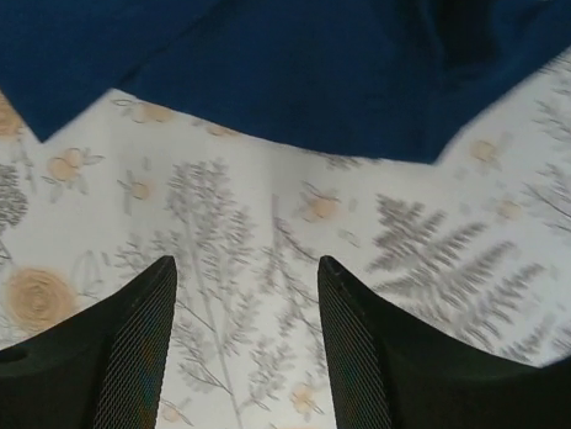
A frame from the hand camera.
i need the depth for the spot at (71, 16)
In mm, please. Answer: The camera is 216 millimetres from the spot at (71, 16).
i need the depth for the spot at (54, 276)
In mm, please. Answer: The camera is 254 millimetres from the spot at (54, 276).
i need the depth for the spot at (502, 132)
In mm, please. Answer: The camera is 234 millimetres from the spot at (502, 132).
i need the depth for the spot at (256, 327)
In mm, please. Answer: The camera is 261 millimetres from the spot at (256, 327).
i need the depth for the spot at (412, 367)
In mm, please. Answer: The camera is 69 millimetres from the spot at (412, 367).
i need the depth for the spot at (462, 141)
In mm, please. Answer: The camera is 235 millimetres from the spot at (462, 141).
